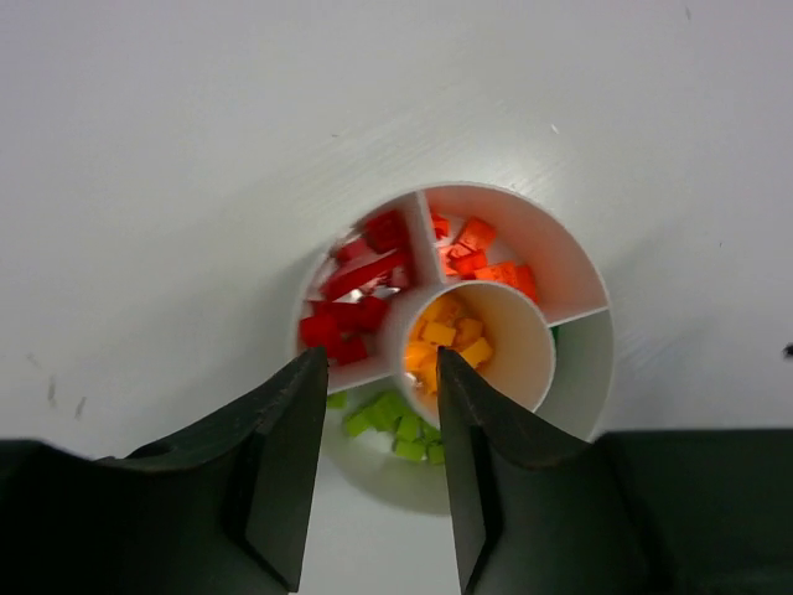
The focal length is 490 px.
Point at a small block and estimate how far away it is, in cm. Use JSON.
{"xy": [411, 451], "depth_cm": 26.5}
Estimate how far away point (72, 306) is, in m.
0.27
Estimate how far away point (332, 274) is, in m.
0.24
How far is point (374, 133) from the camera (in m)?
0.30
